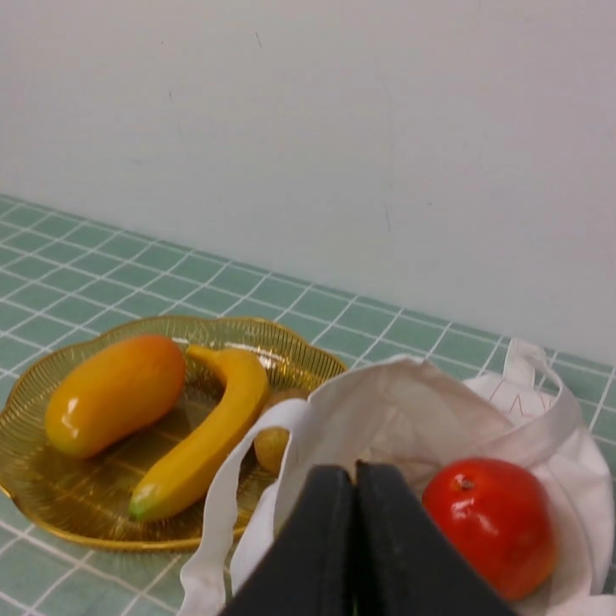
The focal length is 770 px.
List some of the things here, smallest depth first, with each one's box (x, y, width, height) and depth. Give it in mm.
- red tomato: [422, 459, 135, 142]; 407 mm
- yellow banana: [129, 345, 142, 177]; 496 mm
- brown round fruit: [253, 388, 56, 88]; 512 mm
- orange mango: [45, 335, 141, 124]; 542 mm

